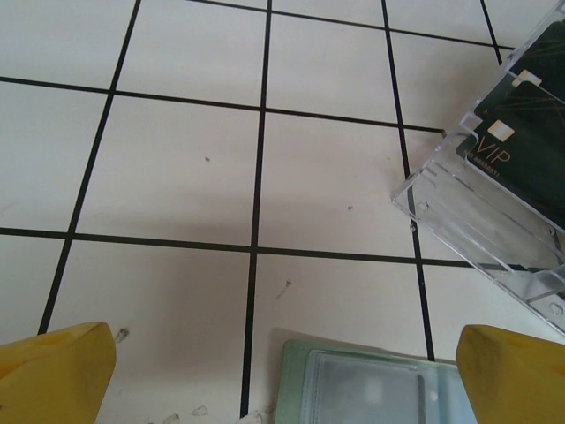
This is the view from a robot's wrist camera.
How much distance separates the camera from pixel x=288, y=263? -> Roughly 8 inches
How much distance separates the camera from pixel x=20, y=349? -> Roughly 3 inches
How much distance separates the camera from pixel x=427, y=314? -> Roughly 8 inches
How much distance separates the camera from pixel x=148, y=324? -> Roughly 7 inches
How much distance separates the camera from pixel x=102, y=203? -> Roughly 8 inches
